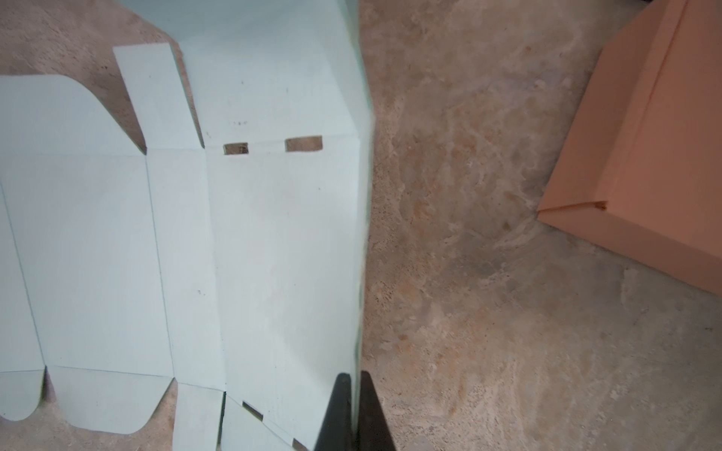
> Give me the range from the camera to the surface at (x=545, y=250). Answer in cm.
Close to 16.1cm.
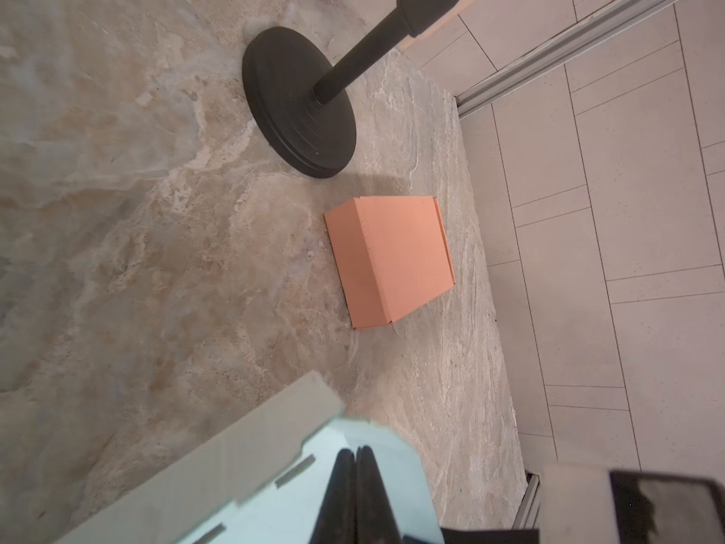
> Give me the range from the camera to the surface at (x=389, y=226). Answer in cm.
Close to 28.0cm.
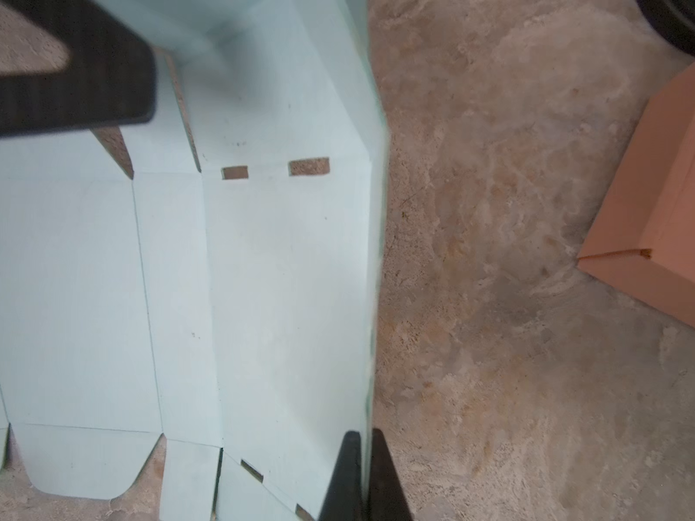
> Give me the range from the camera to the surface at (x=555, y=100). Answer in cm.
Close to 17.9cm.
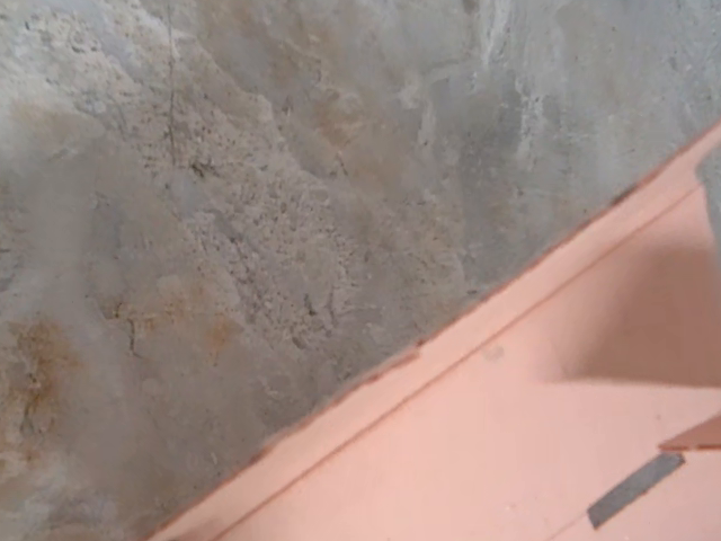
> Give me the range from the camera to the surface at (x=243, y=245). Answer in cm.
Close to 14.3cm.
